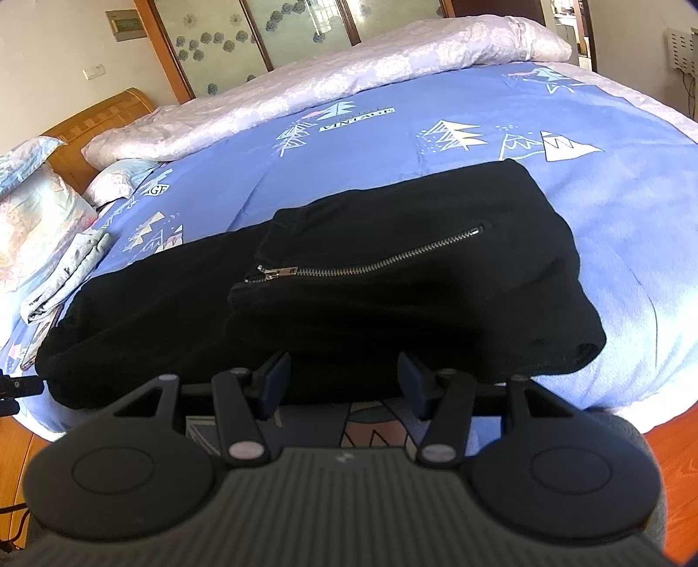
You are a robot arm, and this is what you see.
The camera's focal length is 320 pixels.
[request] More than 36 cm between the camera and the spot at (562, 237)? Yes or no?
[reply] No
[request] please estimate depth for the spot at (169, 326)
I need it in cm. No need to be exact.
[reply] 23
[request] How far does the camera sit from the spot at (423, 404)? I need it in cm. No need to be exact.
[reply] 9
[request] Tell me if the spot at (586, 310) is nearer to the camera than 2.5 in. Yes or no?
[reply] No
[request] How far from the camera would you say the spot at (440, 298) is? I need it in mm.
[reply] 167
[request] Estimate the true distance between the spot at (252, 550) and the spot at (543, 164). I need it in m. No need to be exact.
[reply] 0.40
